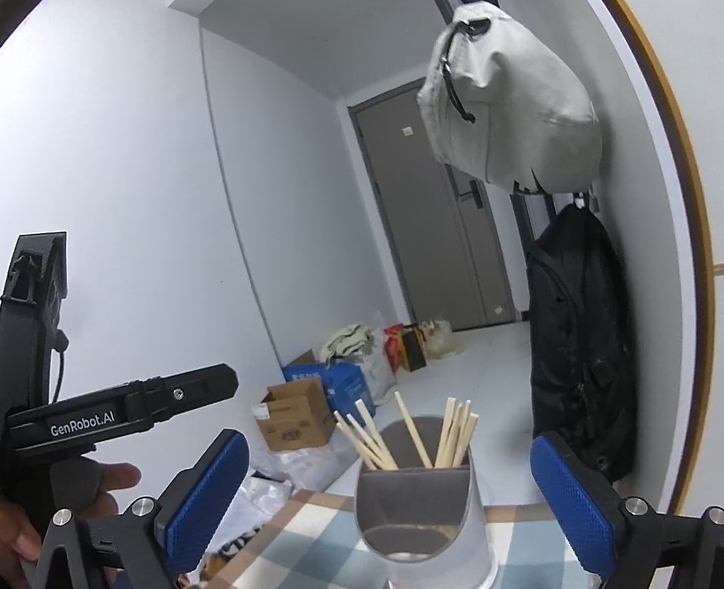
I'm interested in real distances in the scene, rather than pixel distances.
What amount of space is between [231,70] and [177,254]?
1174 mm

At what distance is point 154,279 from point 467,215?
1989 millimetres

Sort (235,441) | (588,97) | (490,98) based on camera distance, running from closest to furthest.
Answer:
(235,441) < (588,97) < (490,98)

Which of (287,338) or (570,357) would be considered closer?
(570,357)

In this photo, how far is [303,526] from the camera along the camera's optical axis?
391 millimetres

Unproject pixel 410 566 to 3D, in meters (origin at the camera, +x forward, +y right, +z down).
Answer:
(0.194, 0.032, 0.205)

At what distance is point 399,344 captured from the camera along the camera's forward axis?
1971 millimetres

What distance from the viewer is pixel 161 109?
1100mm

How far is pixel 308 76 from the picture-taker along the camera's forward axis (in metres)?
2.18

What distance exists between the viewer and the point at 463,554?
19.8 centimetres

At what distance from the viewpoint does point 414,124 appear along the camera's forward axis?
228.8cm

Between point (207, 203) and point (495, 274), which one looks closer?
point (207, 203)

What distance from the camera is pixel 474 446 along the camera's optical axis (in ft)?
3.47

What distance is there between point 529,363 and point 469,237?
108.0 centimetres

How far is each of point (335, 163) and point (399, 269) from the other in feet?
3.09

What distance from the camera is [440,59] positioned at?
0.30m

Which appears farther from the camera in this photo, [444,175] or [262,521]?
[444,175]

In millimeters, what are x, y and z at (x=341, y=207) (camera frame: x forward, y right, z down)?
(2255, -141, -595)

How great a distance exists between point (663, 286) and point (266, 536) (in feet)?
1.87

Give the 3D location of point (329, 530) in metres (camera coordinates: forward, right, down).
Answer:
(0.371, -0.051, 0.312)

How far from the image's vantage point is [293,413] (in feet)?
3.79

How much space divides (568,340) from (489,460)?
2.611 feet

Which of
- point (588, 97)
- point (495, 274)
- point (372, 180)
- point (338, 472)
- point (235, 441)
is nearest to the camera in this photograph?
point (235, 441)
